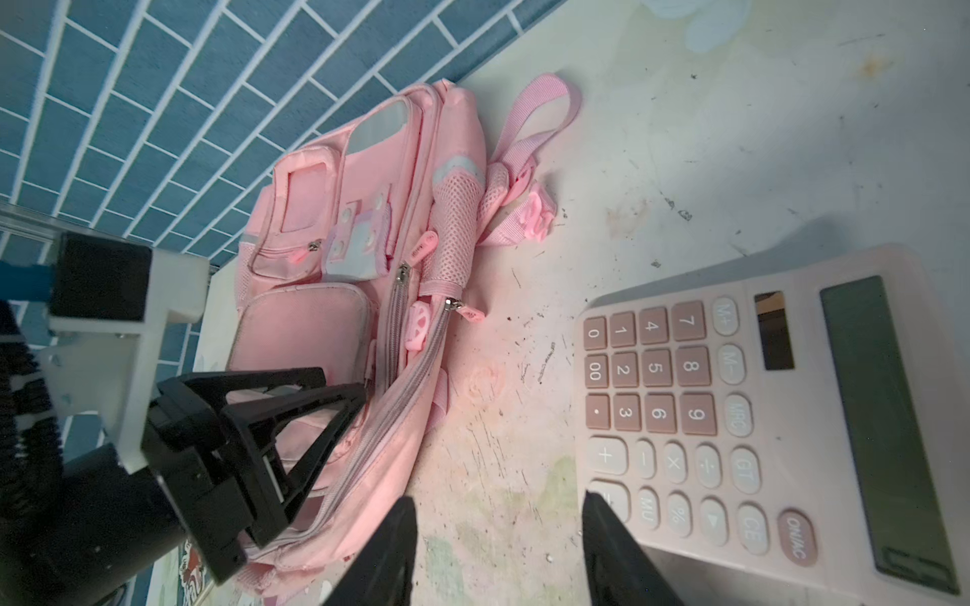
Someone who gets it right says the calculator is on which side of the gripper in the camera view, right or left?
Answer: right
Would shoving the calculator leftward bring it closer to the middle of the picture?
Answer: yes
